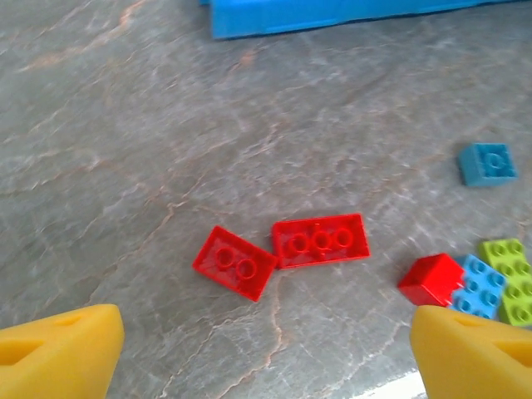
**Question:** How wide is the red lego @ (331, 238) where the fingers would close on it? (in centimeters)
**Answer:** 3.2 cm

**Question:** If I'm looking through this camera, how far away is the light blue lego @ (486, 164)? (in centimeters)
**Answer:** 26.6 cm

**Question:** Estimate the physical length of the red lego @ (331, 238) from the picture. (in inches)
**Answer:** 2.6 in

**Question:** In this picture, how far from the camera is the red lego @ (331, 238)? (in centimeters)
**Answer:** 23.0 cm

